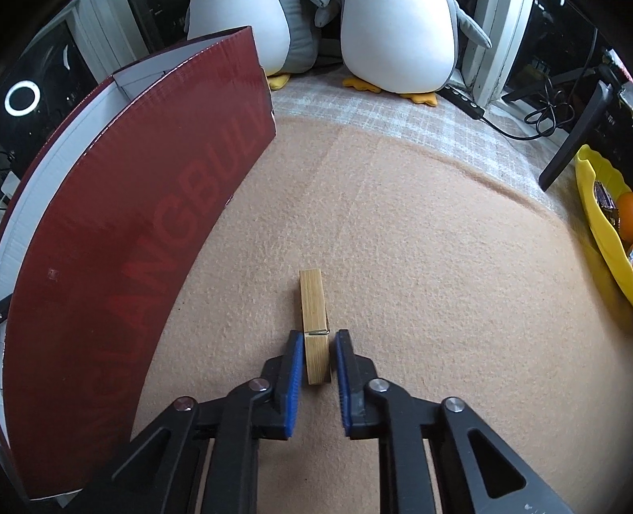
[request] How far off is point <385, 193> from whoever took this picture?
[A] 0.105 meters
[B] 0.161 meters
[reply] [B] 0.161 meters
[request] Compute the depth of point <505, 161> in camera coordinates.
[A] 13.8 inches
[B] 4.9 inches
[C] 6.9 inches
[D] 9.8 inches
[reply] [C] 6.9 inches
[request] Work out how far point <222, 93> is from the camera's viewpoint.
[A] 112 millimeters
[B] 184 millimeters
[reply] [A] 112 millimeters
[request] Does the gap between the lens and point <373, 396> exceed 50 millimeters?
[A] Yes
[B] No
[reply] [A] Yes
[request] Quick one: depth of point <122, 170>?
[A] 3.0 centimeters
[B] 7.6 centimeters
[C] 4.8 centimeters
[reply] [B] 7.6 centimeters
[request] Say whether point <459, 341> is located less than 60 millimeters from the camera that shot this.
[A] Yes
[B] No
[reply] [B] No
